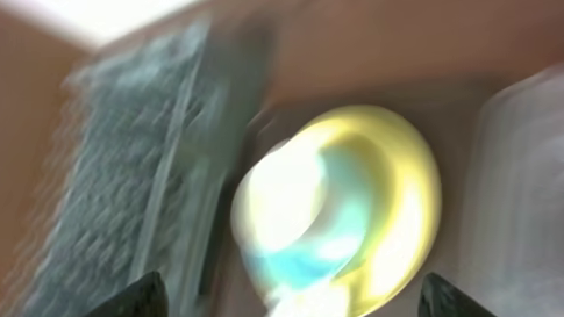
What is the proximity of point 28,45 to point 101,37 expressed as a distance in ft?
0.528

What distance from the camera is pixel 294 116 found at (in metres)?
0.426

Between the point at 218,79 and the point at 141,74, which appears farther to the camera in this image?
the point at 141,74

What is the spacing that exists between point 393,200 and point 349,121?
0.095 meters

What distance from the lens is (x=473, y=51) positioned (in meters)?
0.312

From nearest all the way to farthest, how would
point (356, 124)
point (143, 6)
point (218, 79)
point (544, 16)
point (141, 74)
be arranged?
point (544, 16)
point (356, 124)
point (218, 79)
point (141, 74)
point (143, 6)

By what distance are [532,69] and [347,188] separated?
0.164 m

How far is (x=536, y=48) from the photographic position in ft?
0.918

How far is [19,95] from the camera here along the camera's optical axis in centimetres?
88.0

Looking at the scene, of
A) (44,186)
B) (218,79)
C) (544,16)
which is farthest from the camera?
(44,186)

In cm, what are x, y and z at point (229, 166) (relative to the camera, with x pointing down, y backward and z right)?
(1.0, -46.6, -6.4)

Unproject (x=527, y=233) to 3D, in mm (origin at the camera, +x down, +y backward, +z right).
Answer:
(49, -240, 160)

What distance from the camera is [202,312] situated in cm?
42.4

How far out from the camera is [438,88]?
323 millimetres

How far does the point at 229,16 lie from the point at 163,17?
0.246 metres

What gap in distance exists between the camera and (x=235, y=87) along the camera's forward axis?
47.5 centimetres

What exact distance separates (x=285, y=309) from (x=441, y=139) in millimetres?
191

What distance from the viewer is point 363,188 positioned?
0.311 m

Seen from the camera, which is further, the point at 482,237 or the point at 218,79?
the point at 218,79

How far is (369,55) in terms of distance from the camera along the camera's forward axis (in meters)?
0.387

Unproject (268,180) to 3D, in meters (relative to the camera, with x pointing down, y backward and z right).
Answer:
(0.018, -0.300, -0.011)

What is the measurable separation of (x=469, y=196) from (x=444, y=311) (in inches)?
8.93

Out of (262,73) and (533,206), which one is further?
(262,73)
